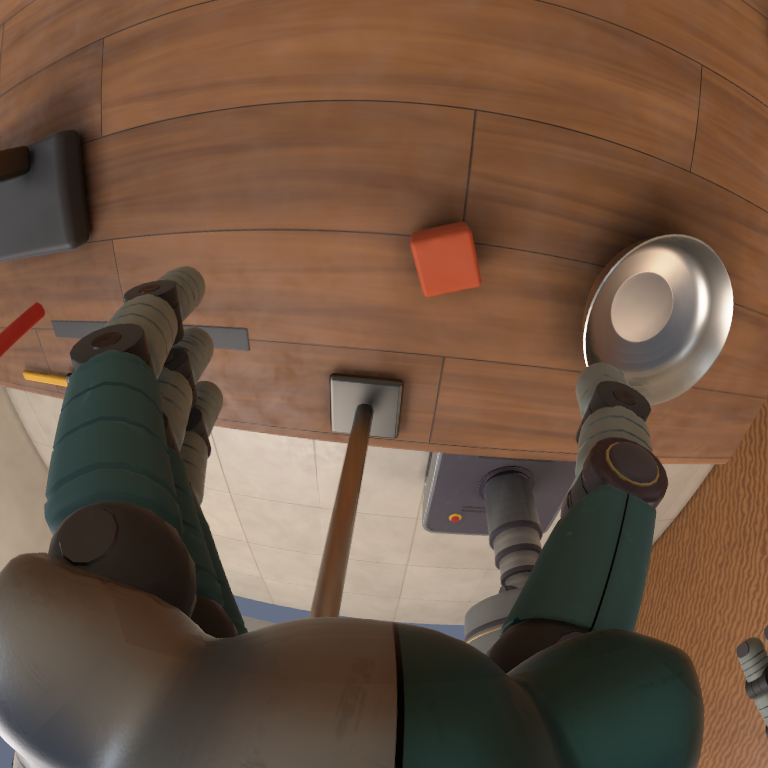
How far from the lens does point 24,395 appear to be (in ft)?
5.554

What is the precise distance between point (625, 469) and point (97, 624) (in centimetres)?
14.5

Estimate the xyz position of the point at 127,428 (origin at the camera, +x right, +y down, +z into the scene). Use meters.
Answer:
(-0.057, 0.010, 0.072)

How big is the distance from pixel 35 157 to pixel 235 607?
478mm

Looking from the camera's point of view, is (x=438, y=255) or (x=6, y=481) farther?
(x=6, y=481)

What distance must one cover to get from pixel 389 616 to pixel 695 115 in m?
3.190

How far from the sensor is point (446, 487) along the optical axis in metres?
1.289

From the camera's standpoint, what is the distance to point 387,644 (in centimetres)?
4.0

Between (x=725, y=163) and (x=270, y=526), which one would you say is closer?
(x=725, y=163)

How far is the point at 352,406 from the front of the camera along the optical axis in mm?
418

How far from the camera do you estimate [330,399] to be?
1.368 ft

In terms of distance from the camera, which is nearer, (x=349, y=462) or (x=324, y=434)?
(x=349, y=462)

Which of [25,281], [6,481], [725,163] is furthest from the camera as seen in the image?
[6,481]

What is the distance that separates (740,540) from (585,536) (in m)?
2.168

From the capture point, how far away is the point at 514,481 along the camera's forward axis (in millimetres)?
1174

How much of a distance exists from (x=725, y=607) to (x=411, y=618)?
223.2 centimetres

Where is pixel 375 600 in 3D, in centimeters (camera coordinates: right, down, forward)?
(-6.1, 156.0, 245.4)

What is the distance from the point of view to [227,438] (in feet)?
5.406

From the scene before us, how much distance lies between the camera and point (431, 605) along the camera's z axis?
8.023ft

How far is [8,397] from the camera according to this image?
1716 millimetres

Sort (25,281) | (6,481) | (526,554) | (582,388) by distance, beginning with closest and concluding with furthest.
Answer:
(582,388) < (25,281) < (526,554) < (6,481)

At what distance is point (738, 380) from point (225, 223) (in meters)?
0.651

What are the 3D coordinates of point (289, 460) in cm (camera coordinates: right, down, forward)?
(-43.1, 34.9, 168.4)
